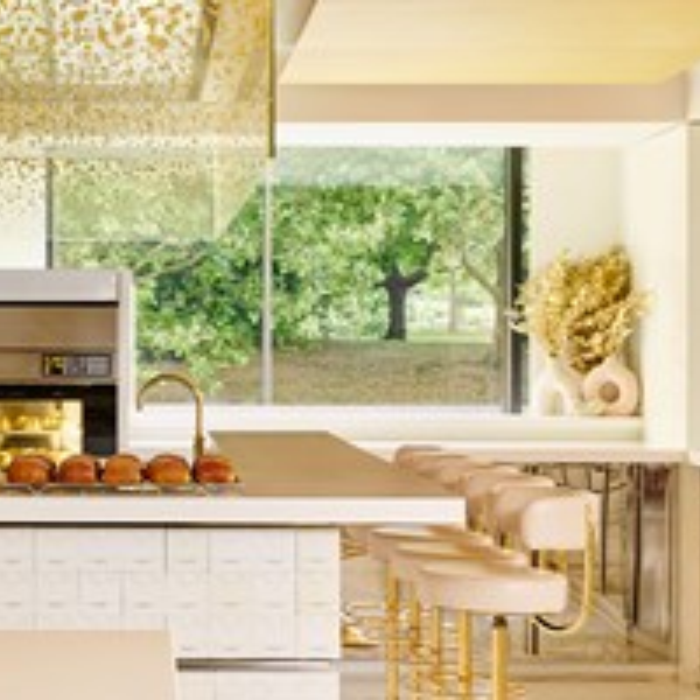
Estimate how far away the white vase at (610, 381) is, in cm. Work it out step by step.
Opposite edges: (616, 354), (616, 416)
Actual span ≈ 26.4 cm
Span in pixels = 416 − 354 = 62 px
Focal length ≈ 2080 px
Distance from the camera = focal length × actual span ÷ span in pixels = 2080 × 26.4 ÷ 62 = 885.7 cm
